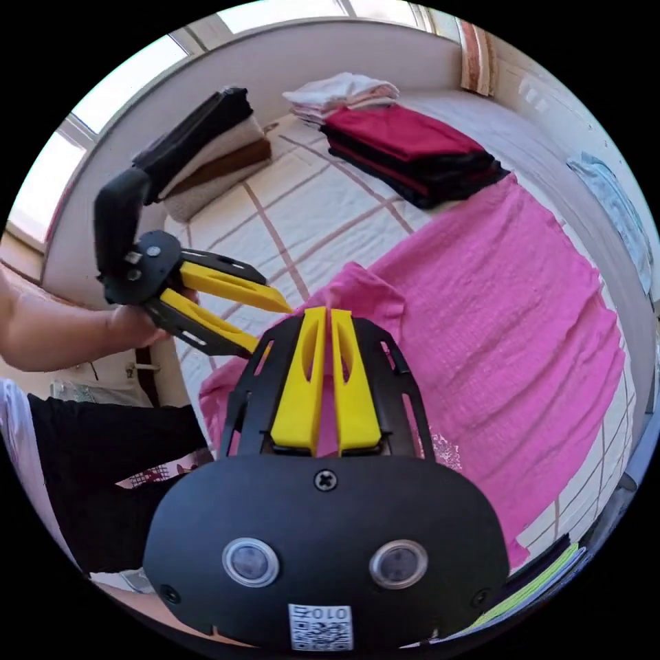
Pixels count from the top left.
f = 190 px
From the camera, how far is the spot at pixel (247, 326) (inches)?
I'd estimate 11.5 in.
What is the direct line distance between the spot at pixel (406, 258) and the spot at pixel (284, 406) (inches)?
Approximately 9.6 in.
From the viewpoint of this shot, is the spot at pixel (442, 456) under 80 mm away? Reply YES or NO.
NO
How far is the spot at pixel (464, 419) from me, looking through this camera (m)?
The depth is 0.185 m.
